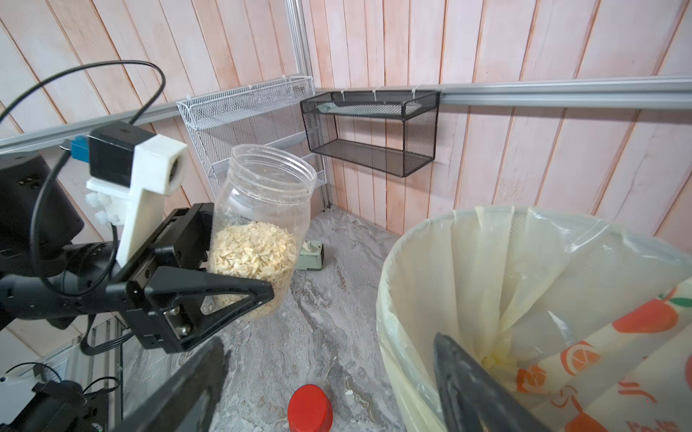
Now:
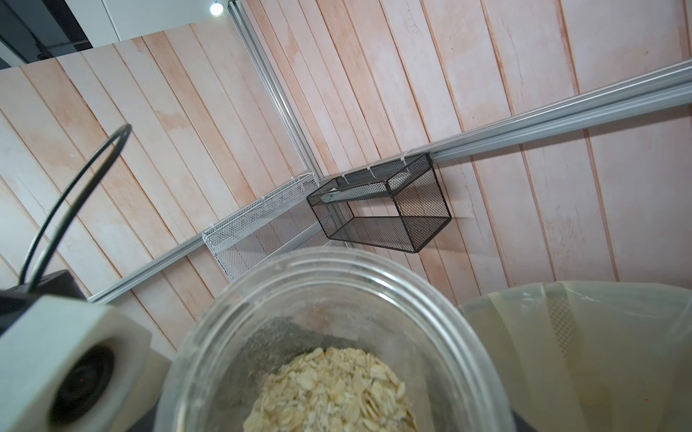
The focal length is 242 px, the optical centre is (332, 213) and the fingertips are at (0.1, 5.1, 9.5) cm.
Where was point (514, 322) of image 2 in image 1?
[486, 227]
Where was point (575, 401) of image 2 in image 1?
[501, 280]
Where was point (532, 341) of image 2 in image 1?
[492, 240]
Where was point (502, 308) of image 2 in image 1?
[482, 217]
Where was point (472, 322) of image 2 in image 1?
[456, 224]
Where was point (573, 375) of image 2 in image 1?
[507, 264]
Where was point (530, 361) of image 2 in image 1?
[485, 253]
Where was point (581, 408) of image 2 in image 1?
[502, 285]
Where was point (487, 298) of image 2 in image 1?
[473, 208]
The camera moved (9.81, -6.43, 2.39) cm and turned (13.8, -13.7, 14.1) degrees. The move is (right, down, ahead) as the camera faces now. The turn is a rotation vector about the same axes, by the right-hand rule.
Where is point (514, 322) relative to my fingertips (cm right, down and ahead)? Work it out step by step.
Same point in image 1: (486, 227)
Lens distortion: small
With the camera's turn undone = (486, 227) rotated by (-13.8, 13.7, -14.1) degrees = (596, 240)
Disparity in x = 596 − 514 = 82 px
Pixels from centre = 596 − 332 = 264 px
Depth = (focal length × move right − pixels from centre × move ahead) ÷ disparity = (242 × 9.81 − 264 × 2.39) ÷ 82 = (2374.02 − 630.96) ÷ 82 = 1743.06 ÷ 82 = 21.3 cm
Right of the camera ≈ 16.1 cm
Down from the camera ≈ 8.9 cm
Offset = (right, down, depth) − fingertips = (16.1, 8.9, 21.3) − (0.1, 5.1, 9.5) = (16.0, 3.8, 11.8) cm
Between the fingers? no
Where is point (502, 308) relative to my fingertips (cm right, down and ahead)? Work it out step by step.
Same point in image 1: (482, 217)
Lens distortion: small
With the camera's turn undone = (482, 217) rotated by (-13.8, 13.7, -14.1) degrees = (585, 229)
Disparity in x = 585 − 502 = 83 px
Pixels from centre = 585 − 332 = 253 px
Depth = (focal length × move right − pixels from centre × move ahead) ÷ disparity = (242 × 9.81 − 253 × 2.39) ÷ 83 = (2374.02 − 604.67) ÷ 83 = 1769.35 ÷ 83 = 21.3 cm
Right of the camera ≈ 15.1 cm
Down from the camera ≈ 7.8 cm
Offset = (right, down, depth) − fingertips = (15.1, 7.8, 21.3) − (0.1, 5.1, 9.5) = (15.0, 2.7, 11.8) cm
Between the fingers? no
